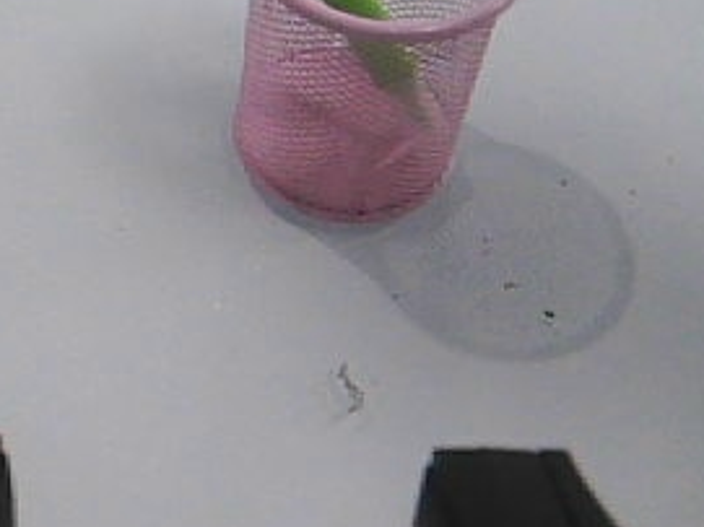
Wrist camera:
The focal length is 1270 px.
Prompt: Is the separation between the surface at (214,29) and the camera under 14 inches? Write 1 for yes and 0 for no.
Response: 0

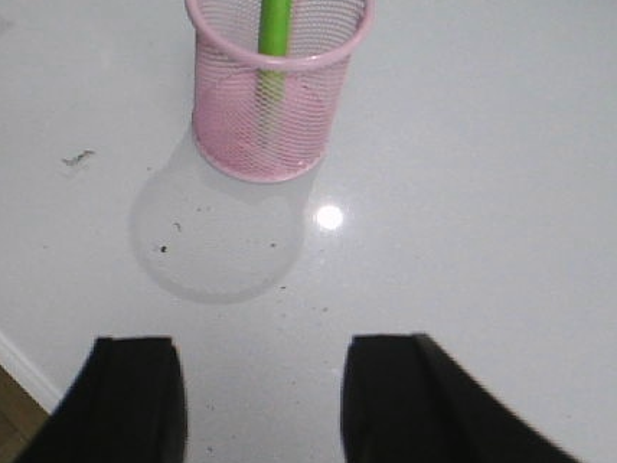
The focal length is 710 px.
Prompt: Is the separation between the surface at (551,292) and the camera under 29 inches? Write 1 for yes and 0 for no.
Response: 1

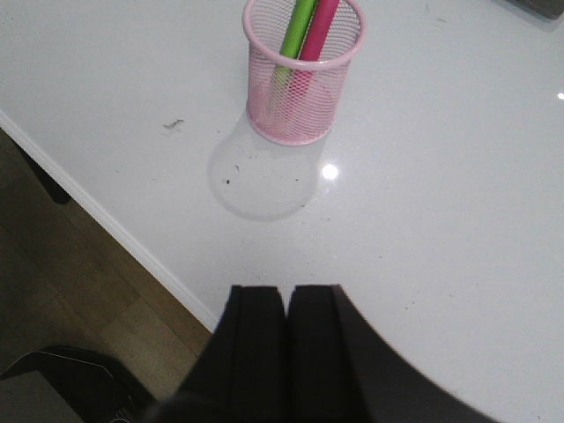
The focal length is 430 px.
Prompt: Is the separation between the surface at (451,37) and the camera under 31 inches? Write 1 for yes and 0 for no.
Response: 1

